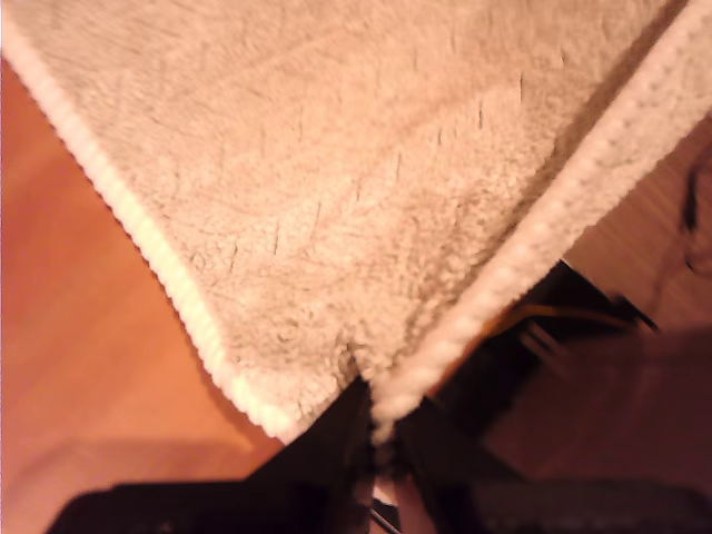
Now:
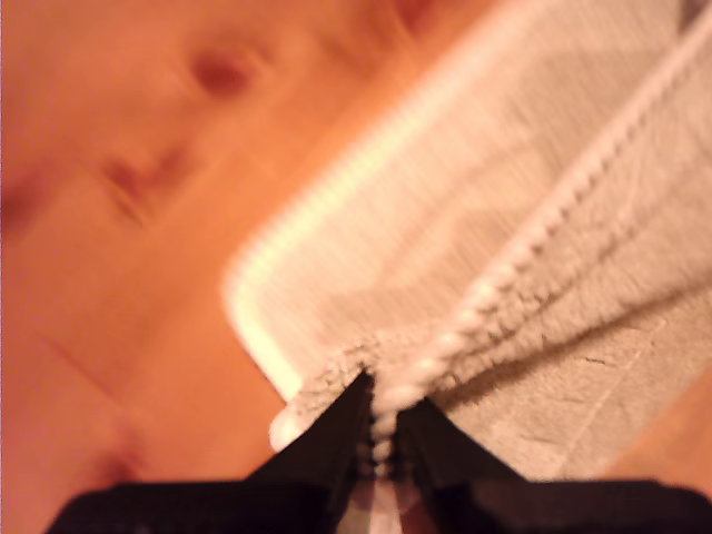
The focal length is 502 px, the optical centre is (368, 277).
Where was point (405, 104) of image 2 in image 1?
out of view
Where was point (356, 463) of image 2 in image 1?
on the gripper
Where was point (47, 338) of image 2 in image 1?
out of view
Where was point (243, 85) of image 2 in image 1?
out of view
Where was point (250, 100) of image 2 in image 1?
out of view
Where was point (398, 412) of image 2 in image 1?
on the gripper
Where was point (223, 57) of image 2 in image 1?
out of view
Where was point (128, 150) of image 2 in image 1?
out of view
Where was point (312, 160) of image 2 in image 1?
out of view
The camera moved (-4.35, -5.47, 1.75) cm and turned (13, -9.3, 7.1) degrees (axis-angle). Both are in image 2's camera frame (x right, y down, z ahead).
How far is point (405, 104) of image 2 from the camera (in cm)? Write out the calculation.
Same point in image 1: out of view, so can't triangulate
Depth by eye: about 24.9 cm
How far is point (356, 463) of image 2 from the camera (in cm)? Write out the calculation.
Same point in image 1: it moves with the camera, so can't triangulate
Depth by eye: about 9.3 cm
